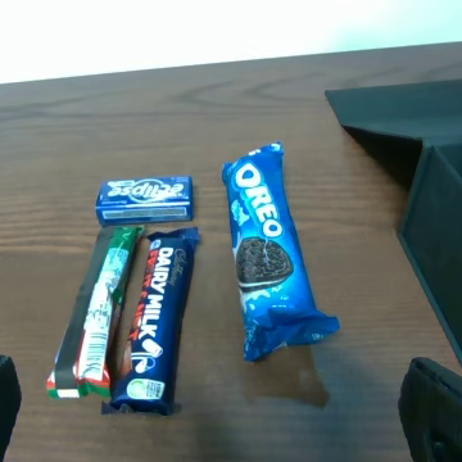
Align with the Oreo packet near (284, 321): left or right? My answer: right.
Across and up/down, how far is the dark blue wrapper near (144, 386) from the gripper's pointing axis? The in-plane displacement from the gripper axis to the dark blue wrapper near (144, 386) amounts to 3.3 cm left and 10.2 cm down.
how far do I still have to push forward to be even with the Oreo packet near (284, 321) I'd say 11.4 cm.
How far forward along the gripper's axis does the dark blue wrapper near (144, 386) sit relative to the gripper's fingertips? The dark blue wrapper near (144, 386) is 9.5 cm ahead.
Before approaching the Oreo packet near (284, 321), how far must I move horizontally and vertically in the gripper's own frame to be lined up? The in-plane displacement from the gripper axis to the Oreo packet near (284, 321) amounts to 4.3 cm right and 7.3 cm down.
